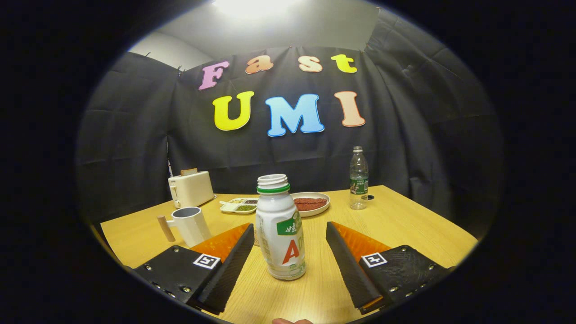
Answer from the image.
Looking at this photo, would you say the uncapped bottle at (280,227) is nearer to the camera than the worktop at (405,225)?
Yes.
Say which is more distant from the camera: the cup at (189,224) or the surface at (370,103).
The surface at (370,103).
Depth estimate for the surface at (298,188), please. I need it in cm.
85.0 centimetres.
